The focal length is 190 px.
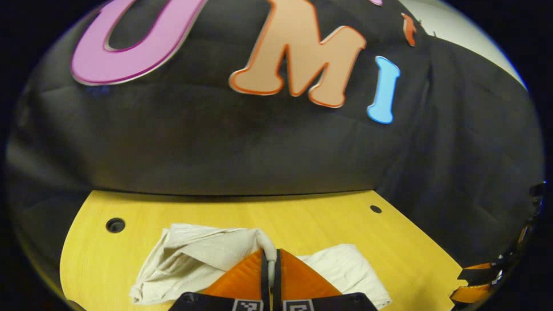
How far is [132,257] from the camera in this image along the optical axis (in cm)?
21.5

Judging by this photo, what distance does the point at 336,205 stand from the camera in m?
0.590

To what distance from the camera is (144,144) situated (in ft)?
0.930

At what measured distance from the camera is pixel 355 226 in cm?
49.2

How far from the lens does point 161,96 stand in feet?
0.810

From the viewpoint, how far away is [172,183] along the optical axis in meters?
0.350

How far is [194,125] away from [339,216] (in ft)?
1.657

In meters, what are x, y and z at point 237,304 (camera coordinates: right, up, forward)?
(-0.018, -0.080, 0.058)

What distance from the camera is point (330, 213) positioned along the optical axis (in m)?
0.535

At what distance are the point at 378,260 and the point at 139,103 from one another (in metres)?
0.679

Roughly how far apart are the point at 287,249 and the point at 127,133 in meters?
0.442

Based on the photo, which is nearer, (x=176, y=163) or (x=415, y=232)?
(x=176, y=163)

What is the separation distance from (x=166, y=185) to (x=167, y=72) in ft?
0.885

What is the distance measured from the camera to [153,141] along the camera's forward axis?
0.286 metres

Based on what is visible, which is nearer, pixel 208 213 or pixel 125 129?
pixel 125 129

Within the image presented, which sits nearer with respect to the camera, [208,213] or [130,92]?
[130,92]

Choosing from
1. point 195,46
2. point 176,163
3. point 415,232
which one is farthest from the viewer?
point 415,232

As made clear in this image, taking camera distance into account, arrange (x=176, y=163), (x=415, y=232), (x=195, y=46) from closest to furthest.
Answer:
(x=195, y=46) → (x=176, y=163) → (x=415, y=232)

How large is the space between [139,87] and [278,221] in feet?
1.542

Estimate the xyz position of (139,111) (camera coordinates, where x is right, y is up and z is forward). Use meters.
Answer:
(-0.239, 0.097, 0.248)

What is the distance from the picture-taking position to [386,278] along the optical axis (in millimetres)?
290

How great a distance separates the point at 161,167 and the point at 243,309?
350 millimetres

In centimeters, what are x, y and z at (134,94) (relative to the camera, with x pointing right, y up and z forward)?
(-24.4, 13.0, 22.8)
